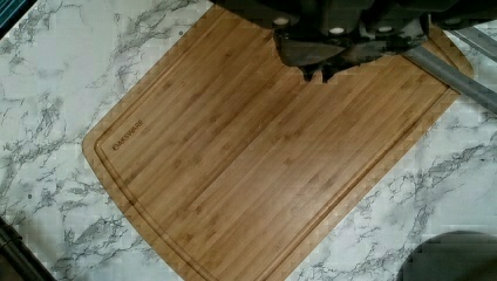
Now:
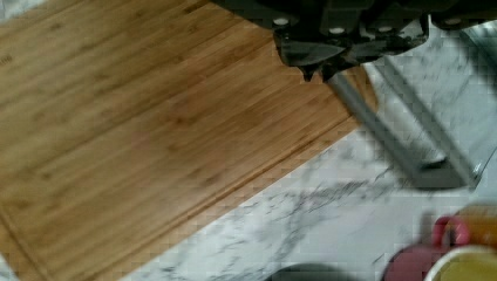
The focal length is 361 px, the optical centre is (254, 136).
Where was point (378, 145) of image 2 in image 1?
[483, 108]
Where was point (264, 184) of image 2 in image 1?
[380, 174]
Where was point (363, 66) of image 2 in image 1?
[447, 33]
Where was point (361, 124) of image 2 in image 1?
[461, 93]
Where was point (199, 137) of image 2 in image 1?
[310, 146]
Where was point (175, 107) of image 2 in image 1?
[281, 125]
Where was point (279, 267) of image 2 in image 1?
[419, 242]
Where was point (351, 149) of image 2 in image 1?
[456, 118]
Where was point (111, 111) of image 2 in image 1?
[231, 144]
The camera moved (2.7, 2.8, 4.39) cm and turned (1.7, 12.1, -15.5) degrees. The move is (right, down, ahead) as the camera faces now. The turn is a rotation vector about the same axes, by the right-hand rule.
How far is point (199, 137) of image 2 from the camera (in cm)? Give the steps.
Same point in image 1: (310, 146)
Lens distortion: small
Corrected for the turn = (310, 146) rotated by (-1.7, -12.1, 15.5) degrees = (228, 161)
Parallax in x = 228 - 199 = 29 px
Pixels from centre = 228 - 254 = -26 px
Depth = (focal length * move right - pixels from centre * move ahead) / parallax = (361 * 2.7 - (-26) * 4.39) / 29 = (974.7 - (-114.14)) / 29 = 1088.84 / 29 = 37.5 cm
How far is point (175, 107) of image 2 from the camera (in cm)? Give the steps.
Same point in image 1: (281, 125)
Lens distortion: small
Corrected for the turn = (281, 125) rotated by (-1.7, -12.1, 15.5) degrees = (206, 133)
Parallax in x = 206 - 175 = 31 px
Pixels from centre = 206 - 254 = -48 px
Depth = (focal length * move right - pixels from centre * move ahead) / parallax = (361 * 2.7 - (-48) * 4.39) / 31 = (974.7 - (-210.72)) / 31 = 1185.42 / 31 = 38.2 cm
